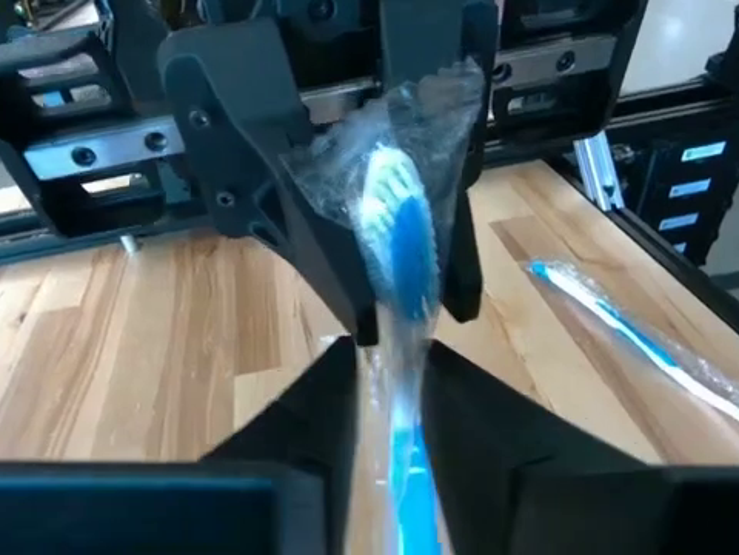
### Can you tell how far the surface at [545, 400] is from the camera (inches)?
11.5 in.

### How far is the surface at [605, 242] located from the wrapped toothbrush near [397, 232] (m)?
0.361 m.

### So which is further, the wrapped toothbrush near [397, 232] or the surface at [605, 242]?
The surface at [605, 242].

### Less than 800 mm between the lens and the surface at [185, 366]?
Yes.

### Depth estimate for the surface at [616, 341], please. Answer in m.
0.321 m.

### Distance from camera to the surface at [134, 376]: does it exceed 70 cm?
No.

